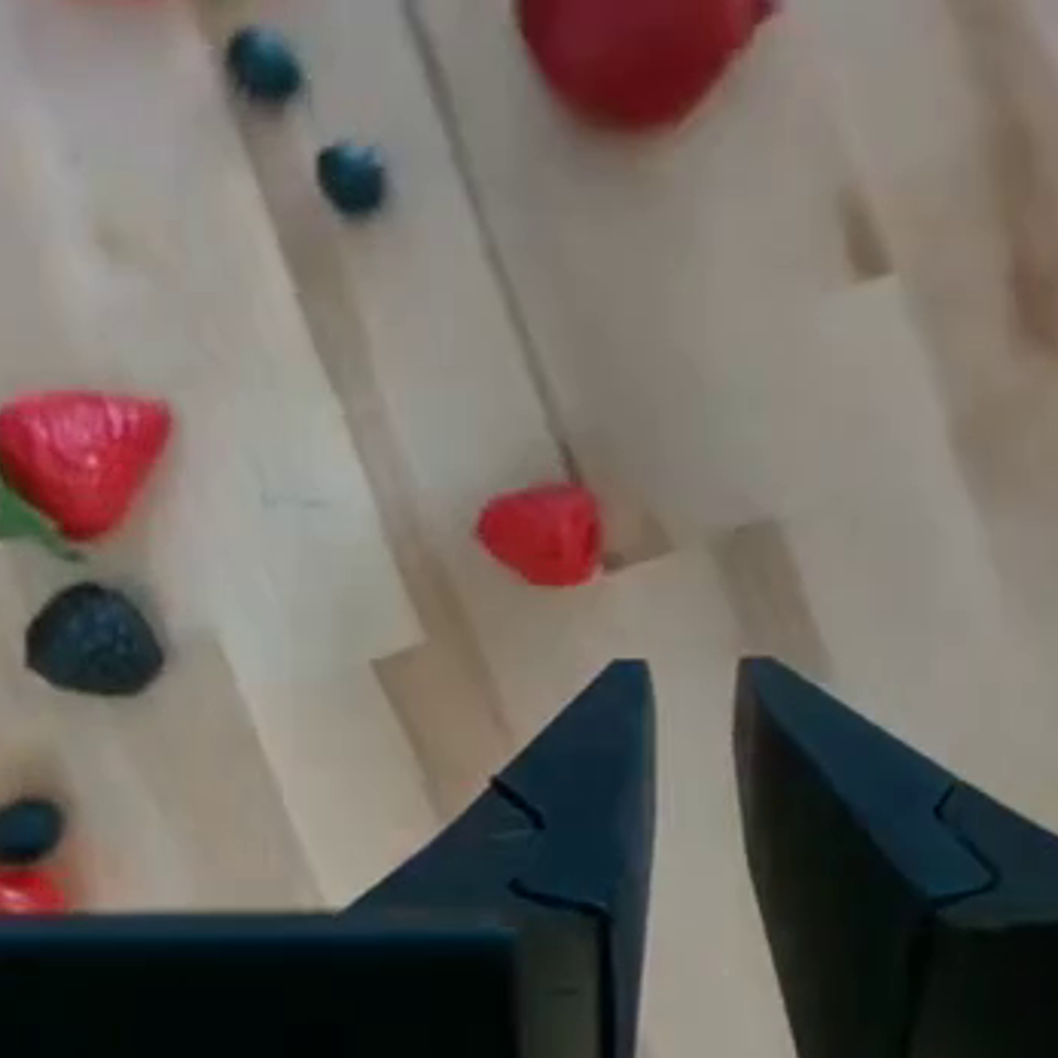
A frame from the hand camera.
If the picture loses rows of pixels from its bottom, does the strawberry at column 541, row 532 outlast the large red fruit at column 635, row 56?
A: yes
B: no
B: no
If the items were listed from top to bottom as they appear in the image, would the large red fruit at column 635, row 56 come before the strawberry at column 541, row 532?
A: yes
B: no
A: yes
